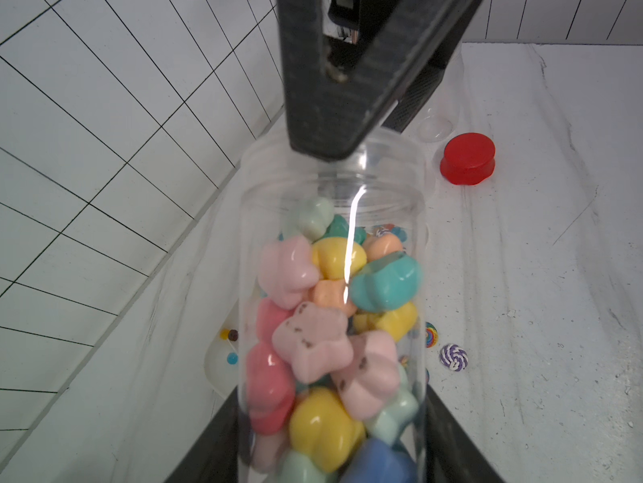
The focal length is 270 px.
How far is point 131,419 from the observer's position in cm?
36.6

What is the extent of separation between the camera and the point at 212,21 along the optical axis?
0.467m

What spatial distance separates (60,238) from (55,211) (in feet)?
0.124

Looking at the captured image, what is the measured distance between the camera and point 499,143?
1.284 ft

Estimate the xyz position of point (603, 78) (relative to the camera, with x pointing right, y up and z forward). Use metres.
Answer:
(0.419, 0.227, 0.388)

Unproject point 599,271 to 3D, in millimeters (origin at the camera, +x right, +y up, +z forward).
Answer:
(298, -30, 281)

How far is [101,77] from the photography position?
1.252ft

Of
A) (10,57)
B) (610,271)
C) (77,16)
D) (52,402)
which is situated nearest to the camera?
(610,271)

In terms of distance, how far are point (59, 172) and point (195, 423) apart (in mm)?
360

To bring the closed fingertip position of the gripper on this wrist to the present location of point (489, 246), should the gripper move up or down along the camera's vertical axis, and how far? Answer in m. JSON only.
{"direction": "up", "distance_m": 0.045}

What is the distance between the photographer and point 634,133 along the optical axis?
0.337 m

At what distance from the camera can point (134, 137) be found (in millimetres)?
432

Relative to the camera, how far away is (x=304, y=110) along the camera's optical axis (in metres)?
0.060

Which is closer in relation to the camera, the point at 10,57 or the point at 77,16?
the point at 10,57

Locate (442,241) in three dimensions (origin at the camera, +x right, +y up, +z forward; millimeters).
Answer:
(158, 0, 349)

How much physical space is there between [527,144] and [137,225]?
623 mm

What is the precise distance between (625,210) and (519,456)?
0.925 ft

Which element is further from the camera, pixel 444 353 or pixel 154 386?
pixel 154 386

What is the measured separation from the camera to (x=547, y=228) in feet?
1.040

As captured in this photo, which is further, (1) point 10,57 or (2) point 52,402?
(2) point 52,402

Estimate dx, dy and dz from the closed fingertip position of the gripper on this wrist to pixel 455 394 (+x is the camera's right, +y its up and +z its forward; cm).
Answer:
(13.3, -9.4, 17.6)

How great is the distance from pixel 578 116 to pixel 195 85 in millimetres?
598

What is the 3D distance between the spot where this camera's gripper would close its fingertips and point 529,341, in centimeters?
27.9

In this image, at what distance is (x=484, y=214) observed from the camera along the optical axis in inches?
13.71

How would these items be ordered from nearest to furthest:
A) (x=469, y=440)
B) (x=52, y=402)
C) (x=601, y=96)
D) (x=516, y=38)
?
(x=469, y=440), (x=601, y=96), (x=52, y=402), (x=516, y=38)

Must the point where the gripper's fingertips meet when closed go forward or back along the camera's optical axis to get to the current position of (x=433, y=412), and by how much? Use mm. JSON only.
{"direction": "back", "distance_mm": 18}

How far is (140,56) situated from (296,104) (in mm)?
489
